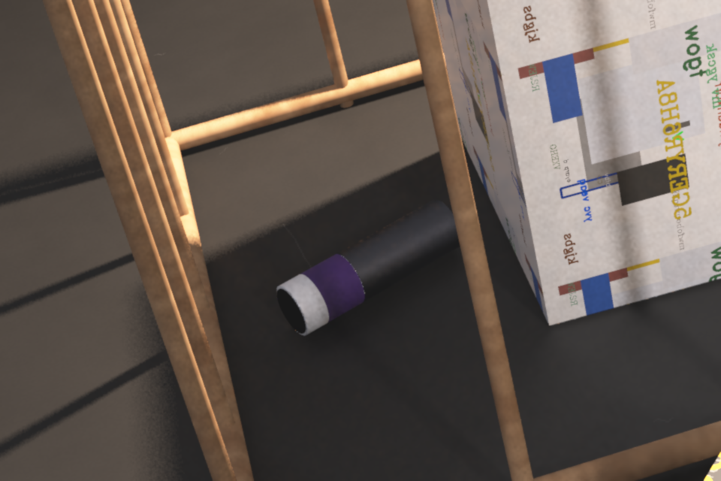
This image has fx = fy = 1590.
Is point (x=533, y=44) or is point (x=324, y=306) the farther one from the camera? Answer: point (x=324, y=306)
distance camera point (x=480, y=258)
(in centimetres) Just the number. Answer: 29.6
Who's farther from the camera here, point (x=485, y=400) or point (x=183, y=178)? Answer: point (x=183, y=178)
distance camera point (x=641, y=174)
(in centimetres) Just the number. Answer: 36.7
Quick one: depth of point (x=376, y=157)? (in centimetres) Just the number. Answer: 47.3
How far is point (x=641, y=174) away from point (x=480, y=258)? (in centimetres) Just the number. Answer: 8.4
